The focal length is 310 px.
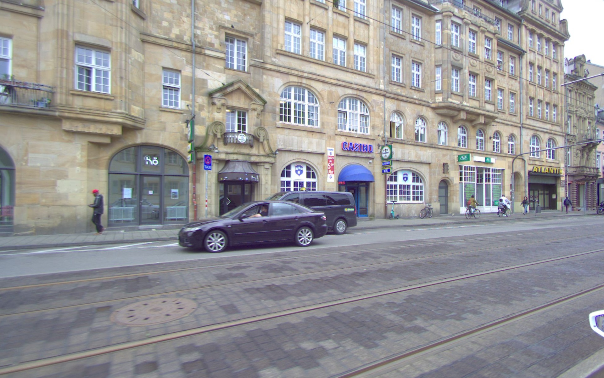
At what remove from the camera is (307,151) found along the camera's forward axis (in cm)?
1873

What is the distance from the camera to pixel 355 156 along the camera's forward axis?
20.6m

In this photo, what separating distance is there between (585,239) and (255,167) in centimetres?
1372

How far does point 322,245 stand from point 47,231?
36.4 feet

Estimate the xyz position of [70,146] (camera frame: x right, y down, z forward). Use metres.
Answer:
(-9.41, -1.72, 12.48)

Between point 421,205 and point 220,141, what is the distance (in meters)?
15.3

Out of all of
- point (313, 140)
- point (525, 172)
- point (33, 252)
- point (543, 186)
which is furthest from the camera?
point (543, 186)

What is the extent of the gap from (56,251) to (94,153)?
6182 millimetres

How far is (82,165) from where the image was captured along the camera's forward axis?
41.5 ft

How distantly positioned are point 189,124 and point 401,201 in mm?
15331

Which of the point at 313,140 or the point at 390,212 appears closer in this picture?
the point at 313,140

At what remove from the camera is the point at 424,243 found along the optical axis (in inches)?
359

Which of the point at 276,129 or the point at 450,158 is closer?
the point at 276,129

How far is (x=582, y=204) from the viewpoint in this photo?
127 feet

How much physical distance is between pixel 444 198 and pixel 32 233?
1020 inches

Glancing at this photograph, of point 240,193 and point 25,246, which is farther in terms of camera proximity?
point 240,193

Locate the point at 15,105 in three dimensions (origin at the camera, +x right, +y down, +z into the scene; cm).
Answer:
(-1063, -304, 1141)

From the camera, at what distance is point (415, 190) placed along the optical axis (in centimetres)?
2410

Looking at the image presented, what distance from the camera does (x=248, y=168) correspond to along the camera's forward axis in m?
15.6

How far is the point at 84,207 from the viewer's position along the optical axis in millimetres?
12699

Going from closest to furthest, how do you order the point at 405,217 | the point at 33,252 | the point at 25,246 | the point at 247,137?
the point at 33,252, the point at 25,246, the point at 247,137, the point at 405,217

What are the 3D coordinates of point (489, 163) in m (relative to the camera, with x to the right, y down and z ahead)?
(16.96, -2.42, 28.29)

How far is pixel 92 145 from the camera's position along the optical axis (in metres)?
13.0
